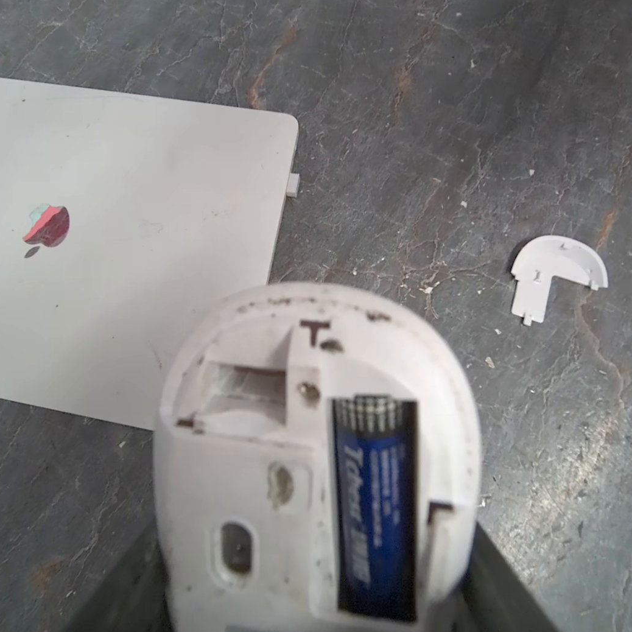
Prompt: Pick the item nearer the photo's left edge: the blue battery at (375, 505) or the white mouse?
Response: The white mouse

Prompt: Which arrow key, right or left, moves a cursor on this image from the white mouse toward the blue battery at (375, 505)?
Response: Right

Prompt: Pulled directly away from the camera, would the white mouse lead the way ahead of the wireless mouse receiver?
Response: No

